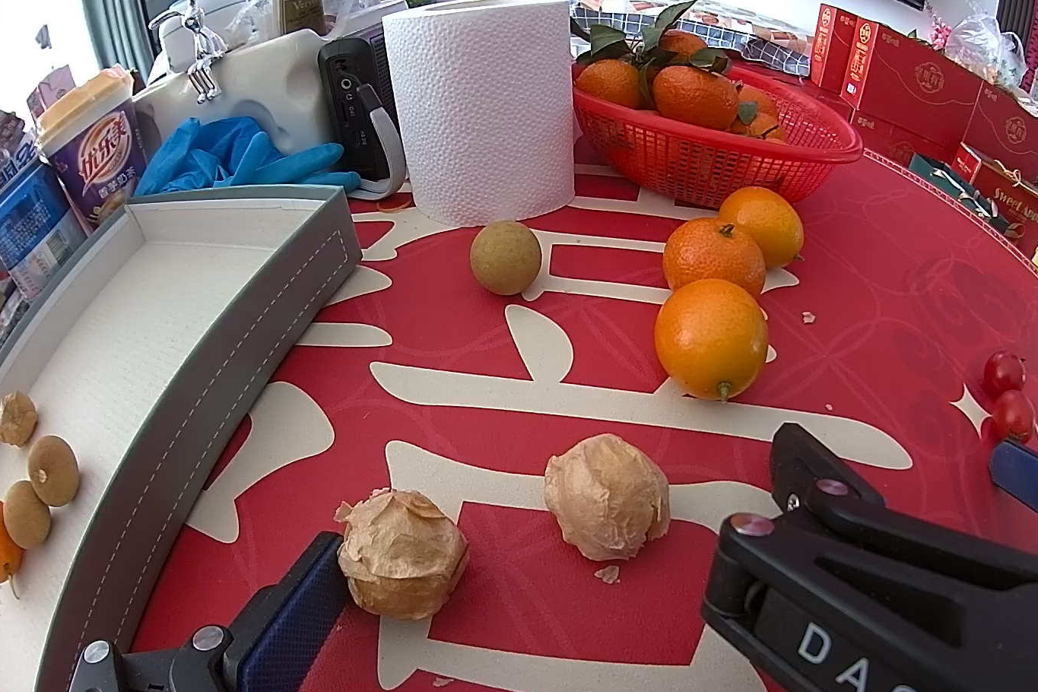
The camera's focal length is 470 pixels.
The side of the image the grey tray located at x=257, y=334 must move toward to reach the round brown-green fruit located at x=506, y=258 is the right.
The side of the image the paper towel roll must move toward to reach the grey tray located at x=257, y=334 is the left.
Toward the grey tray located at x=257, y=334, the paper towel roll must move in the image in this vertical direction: down.
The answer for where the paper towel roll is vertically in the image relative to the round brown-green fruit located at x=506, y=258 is up.
